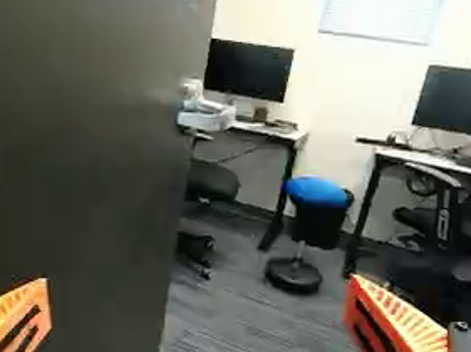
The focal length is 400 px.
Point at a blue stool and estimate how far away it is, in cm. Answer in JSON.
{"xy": [285, 274], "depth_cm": 220.8}
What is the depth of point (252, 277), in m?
2.271
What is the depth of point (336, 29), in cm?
272.1
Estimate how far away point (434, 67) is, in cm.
231.0
